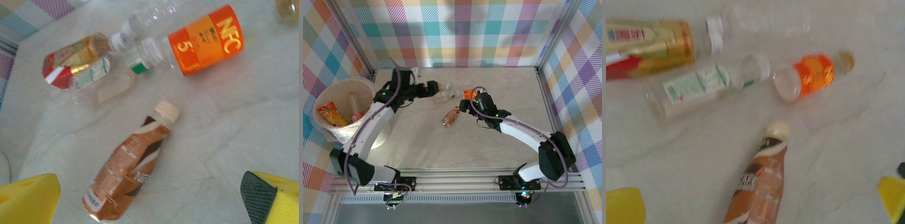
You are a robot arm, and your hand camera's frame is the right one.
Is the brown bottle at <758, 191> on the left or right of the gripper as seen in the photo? Left.
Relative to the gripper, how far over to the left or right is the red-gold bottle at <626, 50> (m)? Left by 0.165 metres.
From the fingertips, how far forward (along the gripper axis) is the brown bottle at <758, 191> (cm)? 17.0 centimetres.
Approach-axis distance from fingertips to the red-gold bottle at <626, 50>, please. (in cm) 22.1 centimetres.
